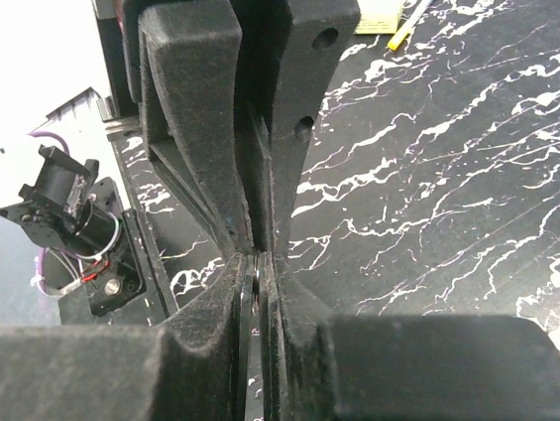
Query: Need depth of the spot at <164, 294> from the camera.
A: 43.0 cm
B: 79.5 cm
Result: A
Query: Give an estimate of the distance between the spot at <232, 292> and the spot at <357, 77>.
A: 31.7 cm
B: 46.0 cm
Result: B
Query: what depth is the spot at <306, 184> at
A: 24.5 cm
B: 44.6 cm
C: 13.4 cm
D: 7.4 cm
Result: B
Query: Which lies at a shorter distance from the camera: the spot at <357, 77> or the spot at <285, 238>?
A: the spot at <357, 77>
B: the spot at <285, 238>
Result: B
